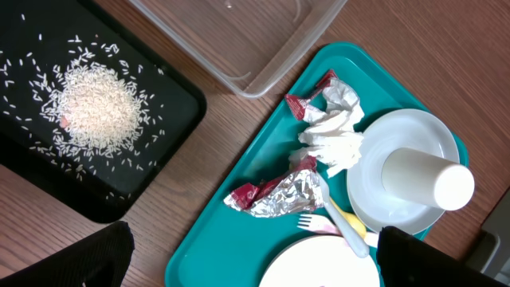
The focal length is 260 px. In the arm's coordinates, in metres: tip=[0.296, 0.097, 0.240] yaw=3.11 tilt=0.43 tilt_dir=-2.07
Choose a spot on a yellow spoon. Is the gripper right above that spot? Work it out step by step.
Yellow spoon: pixel (351, 218)
Where the gripper would land: (216, 155)
Error right in the picture: about 0.186 m
Error up in the picture: about -0.088 m
Picture right, in the arm's axes = (cos(yaw), sin(yaw)) = (cos(3.11), sin(3.11)) = (-1.000, 0.032)
Picture up, in the arm's axes = (-sin(yaw), cos(yaw)) = (-0.032, -1.000)
Move = error right * picture right + error up * picture up = 0.186 * (-1.000, 0.032) + (-0.088) * (-0.032, -1.000) = (-0.183, 0.094) m
Goal = tip + move = (0.296, 0.097) + (-0.183, 0.094) = (0.113, 0.191) m
Length of the move = sqrt((-0.183)^2 + 0.094^2) = 0.206 m
Lined up (within 0.02 m)? 0.206 >= 0.02, so no
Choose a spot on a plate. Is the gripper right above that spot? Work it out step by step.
Plate: pixel (408, 127)
Where the gripper would land: (216, 155)
Error right in the picture: about 0.278 m
Error up in the picture: about 0.039 m
Picture right, in the arm's axes = (cos(yaw), sin(yaw)) = (cos(3.11), sin(3.11)) = (-1.000, 0.032)
Picture up, in the arm's axes = (-sin(yaw), cos(yaw)) = (-0.032, -1.000)
Move = error right * picture right + error up * picture up = 0.278 * (-1.000, 0.032) + 0.039 * (-0.032, -1.000) = (-0.279, -0.030) m
Goal = tip + move = (0.296, 0.097) + (-0.279, -0.030) = (0.017, 0.067) m
Length of the move = sqrt((-0.279)^2 + (-0.030)^2) = 0.281 m
Lined up (within 0.02 m)? 0.281 >= 0.02, so no
